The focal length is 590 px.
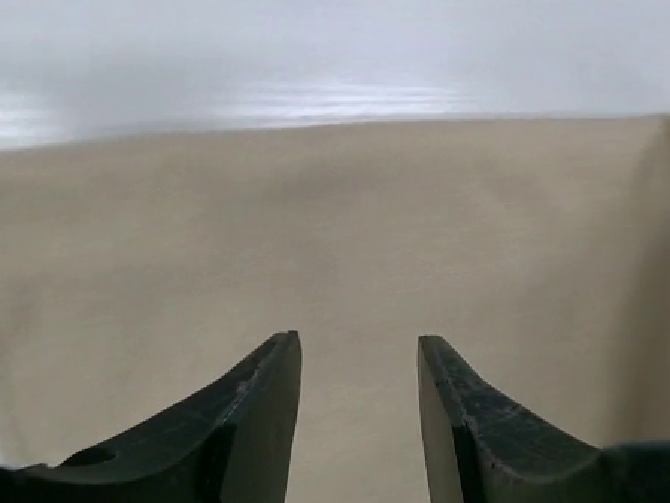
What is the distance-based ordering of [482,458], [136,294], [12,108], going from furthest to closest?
[136,294]
[12,108]
[482,458]

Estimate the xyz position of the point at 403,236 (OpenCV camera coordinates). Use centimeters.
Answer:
(3.3, -0.7, 27.9)

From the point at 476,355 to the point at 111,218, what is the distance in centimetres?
19.2

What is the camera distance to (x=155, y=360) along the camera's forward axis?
0.25 meters

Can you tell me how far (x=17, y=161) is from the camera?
0.22 metres

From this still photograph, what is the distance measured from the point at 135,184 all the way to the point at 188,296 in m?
0.05

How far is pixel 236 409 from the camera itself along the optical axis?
0.09 meters

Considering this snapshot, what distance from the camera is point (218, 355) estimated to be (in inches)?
10.17

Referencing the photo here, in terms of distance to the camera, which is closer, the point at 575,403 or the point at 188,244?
the point at 188,244

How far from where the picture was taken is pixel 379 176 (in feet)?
0.88

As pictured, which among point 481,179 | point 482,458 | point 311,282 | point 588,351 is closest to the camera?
point 482,458

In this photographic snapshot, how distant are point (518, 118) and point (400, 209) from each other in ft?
0.25

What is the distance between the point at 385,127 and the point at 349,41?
0.04 m

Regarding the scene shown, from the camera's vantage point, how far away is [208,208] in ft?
0.80

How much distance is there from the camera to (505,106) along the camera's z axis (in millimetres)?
285

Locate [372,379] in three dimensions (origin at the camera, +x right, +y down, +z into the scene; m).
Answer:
(0.019, 0.064, 0.288)

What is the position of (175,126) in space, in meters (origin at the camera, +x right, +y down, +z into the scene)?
(-0.062, -0.048, 0.234)

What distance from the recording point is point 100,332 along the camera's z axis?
0.788 ft

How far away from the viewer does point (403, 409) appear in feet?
0.98

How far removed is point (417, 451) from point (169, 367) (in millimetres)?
139

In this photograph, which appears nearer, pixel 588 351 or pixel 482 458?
pixel 482 458

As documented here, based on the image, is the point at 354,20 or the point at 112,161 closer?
the point at 112,161
